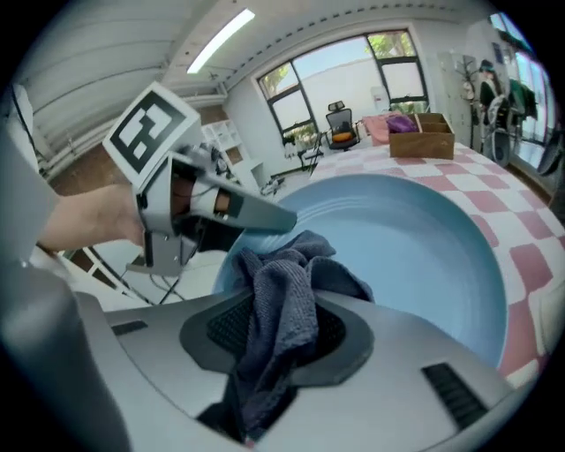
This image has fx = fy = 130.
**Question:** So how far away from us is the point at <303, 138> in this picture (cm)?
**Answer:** Around 290.3 centimeters.

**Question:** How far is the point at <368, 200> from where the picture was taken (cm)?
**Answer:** The depth is 13.6 centimeters.

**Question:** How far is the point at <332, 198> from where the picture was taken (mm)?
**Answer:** I'd estimate 150 millimeters.

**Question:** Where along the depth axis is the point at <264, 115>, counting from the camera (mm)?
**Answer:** 2675 millimeters or so.

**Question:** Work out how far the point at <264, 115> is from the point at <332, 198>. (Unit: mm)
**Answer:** About 3595 millimeters, straight-line.

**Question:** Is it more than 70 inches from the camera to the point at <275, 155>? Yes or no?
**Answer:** Yes

